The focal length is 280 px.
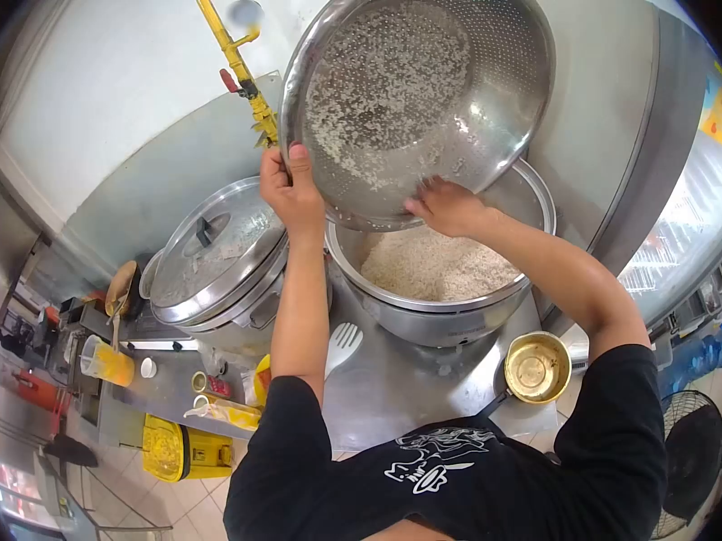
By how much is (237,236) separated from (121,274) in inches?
47.78

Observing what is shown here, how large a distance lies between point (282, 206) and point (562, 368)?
2.539 feet

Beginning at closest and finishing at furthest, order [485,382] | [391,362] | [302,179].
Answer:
[302,179] < [485,382] < [391,362]

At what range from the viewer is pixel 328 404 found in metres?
0.717

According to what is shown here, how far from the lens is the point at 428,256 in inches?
22.79

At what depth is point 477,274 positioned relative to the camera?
1.861 ft

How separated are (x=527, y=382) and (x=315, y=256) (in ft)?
2.208

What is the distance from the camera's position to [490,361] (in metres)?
0.695

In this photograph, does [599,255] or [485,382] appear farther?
[485,382]

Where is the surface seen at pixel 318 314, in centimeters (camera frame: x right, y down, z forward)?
(-6.0, 6.1, 38.3)

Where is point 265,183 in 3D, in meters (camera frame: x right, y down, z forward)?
(-0.108, -0.100, 0.294)

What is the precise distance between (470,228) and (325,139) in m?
0.276

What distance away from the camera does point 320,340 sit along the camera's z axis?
396 mm

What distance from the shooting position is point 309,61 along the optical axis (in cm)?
19.7

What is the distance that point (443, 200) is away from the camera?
0.416 m

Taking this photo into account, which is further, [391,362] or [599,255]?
[391,362]

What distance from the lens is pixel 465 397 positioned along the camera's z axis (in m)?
0.652

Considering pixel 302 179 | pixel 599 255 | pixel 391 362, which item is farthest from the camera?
pixel 391 362

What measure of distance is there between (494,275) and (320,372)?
417mm

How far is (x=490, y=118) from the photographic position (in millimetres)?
460

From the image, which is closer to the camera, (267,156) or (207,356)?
(267,156)

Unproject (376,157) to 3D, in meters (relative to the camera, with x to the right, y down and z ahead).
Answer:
(0.031, -0.225, 0.520)

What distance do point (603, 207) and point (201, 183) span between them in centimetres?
110.8
